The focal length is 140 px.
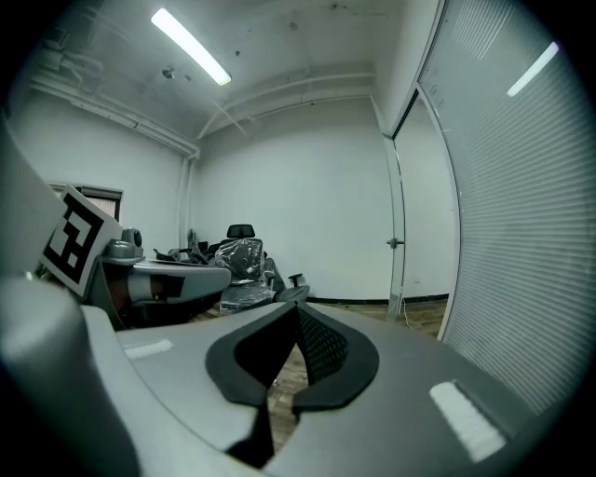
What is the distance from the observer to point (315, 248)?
1.809 m

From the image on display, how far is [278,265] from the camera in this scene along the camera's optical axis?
76.67 inches

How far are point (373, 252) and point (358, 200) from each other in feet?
2.215

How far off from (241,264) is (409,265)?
198.0 centimetres

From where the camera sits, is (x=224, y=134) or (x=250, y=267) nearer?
(x=250, y=267)

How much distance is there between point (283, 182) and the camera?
1919 mm

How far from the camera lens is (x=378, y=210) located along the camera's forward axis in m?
1.572

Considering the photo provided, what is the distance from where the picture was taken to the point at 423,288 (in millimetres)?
1425

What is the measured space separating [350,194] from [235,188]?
5.852ft

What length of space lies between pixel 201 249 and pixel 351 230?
2.487m

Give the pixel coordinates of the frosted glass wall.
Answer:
(521, 215)

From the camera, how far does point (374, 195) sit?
158.6 cm

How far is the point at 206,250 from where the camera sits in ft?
7.338

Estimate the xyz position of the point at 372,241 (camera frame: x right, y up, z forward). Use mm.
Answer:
(903, -75, 1599)

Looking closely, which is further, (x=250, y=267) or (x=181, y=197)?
(x=181, y=197)

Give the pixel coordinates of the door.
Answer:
(399, 233)

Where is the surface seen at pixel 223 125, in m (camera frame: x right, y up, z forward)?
(-1.389, 2.044, 2.020)

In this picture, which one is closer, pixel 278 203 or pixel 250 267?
pixel 250 267

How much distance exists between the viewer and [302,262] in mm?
1858
